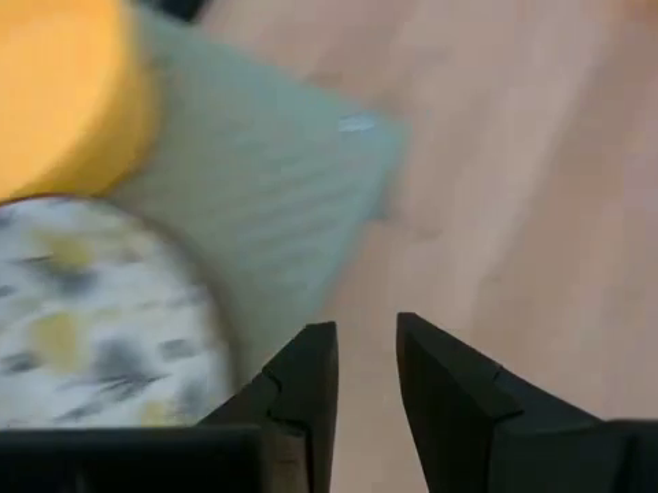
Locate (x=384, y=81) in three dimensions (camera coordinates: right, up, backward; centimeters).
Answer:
(4.3, 12.7, -34.4)

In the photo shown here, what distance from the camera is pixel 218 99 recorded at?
0.202m

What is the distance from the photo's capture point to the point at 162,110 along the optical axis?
20.3 cm

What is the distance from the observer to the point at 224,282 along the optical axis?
185mm

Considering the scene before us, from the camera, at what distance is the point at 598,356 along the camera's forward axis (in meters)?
0.295

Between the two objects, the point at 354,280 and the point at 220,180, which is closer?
the point at 220,180

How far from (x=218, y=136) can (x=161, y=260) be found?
68 millimetres

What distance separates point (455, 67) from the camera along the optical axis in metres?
0.341

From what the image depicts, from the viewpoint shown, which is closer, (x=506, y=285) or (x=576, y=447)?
(x=576, y=447)

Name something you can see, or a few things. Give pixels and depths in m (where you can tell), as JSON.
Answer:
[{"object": "green mat", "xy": [276, 178], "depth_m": 0.193}, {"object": "yellow bowl", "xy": [2, 95], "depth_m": 0.172}, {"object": "white patterned bowl", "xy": [41, 329]}]

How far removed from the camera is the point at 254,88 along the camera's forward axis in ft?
0.664

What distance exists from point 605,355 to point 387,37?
0.279m

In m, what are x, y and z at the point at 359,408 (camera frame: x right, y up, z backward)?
(0.021, -0.111, -0.303)

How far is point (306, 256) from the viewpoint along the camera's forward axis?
0.606 feet

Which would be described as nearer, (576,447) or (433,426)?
(576,447)

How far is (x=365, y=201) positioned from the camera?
0.614ft

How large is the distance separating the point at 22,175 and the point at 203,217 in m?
0.067

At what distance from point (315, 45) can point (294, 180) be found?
0.209 m
